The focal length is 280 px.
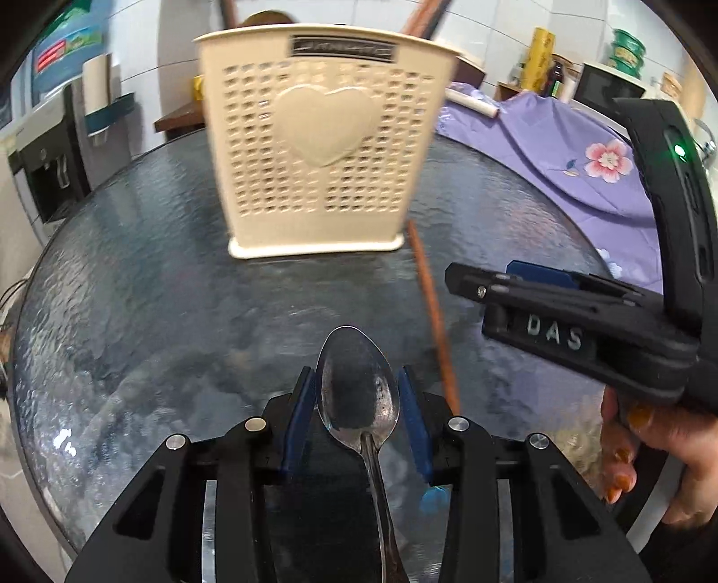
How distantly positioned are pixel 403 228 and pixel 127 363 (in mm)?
241

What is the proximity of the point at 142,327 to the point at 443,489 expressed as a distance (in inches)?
8.03

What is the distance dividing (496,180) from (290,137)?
0.38m

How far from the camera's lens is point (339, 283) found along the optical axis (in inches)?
7.37

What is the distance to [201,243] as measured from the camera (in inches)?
7.80

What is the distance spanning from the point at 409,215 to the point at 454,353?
0.492 ft

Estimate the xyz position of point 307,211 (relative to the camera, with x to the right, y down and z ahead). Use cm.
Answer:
(-3.4, -6.0, 17.2)

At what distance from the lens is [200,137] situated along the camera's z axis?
380mm

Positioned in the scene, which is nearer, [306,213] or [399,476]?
[399,476]

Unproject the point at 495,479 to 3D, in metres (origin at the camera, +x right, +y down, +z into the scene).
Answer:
(0.034, 0.045, 0.053)

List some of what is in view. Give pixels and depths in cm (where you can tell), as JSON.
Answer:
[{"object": "round glass table", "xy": [134, 314]}, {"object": "cream perforated utensil holder", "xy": [321, 165], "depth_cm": 14.7}, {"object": "metal spoon", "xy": [359, 395]}, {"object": "water dispenser", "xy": [59, 157]}]

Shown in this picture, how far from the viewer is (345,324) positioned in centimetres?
16.7

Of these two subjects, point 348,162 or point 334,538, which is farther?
point 348,162

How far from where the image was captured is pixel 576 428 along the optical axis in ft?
0.43

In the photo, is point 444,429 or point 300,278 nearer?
point 444,429

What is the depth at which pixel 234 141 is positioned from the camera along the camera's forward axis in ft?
0.40

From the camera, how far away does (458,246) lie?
0.772ft

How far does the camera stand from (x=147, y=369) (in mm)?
126
